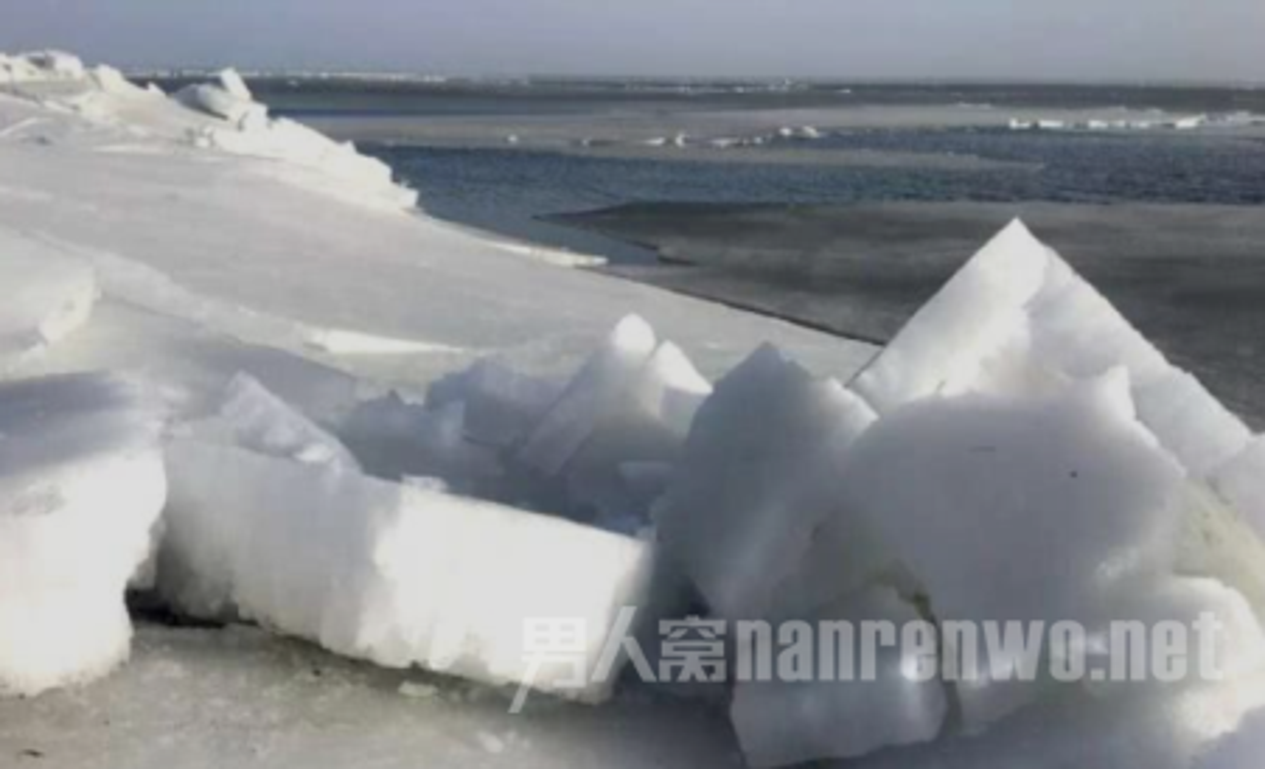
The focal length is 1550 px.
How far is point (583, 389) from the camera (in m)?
2.939
